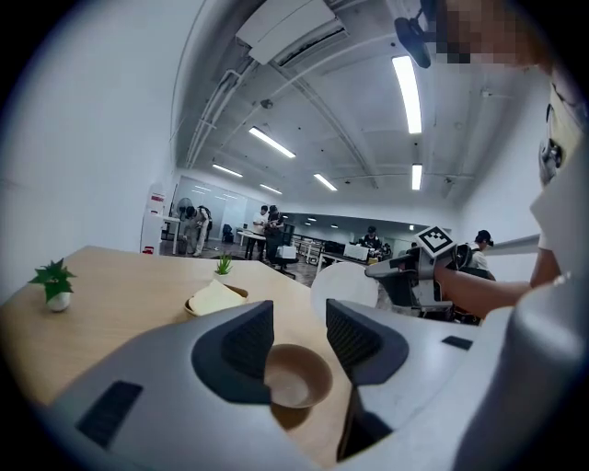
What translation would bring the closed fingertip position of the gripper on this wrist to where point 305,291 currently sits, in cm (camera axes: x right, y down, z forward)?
(2.3, 21.4, 49.8)

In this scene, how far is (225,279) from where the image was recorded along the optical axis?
463mm

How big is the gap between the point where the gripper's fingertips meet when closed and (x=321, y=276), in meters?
0.220

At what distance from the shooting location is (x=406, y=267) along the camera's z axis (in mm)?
226

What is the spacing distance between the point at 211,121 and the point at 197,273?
3.052m

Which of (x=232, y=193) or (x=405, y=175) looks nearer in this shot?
(x=405, y=175)

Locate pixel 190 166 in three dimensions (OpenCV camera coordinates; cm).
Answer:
(-402.8, -246.4, 411.1)

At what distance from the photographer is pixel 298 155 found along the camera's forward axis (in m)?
4.131

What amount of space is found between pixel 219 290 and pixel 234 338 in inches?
12.23

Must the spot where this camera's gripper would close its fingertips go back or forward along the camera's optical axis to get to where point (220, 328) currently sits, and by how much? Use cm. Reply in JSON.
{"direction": "back", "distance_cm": 4.6}

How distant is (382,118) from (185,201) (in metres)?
5.656

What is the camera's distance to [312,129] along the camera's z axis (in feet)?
9.479

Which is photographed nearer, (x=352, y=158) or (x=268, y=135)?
(x=268, y=135)

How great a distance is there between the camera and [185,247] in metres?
2.806

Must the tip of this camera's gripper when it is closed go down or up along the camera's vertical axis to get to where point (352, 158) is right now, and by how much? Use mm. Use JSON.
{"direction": "up", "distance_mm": 2226}

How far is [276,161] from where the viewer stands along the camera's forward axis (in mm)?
4764

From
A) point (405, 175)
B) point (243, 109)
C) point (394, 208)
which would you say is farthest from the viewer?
point (394, 208)

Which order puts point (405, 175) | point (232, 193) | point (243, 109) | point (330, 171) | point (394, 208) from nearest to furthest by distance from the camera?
point (243, 109), point (405, 175), point (394, 208), point (330, 171), point (232, 193)

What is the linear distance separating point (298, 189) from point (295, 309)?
6221 mm

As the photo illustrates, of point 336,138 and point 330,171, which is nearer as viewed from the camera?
point 336,138

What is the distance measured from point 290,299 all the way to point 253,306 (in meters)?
0.445

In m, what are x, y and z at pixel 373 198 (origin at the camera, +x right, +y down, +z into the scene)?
(2.669, -1.241, 4.528)

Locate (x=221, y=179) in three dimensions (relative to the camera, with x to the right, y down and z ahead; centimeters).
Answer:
(-310.0, -214.8, 498.4)

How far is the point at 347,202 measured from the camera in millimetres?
5047

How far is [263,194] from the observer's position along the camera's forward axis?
606.1 centimetres

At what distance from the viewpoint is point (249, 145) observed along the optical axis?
3.928 m

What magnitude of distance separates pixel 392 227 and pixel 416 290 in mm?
5201
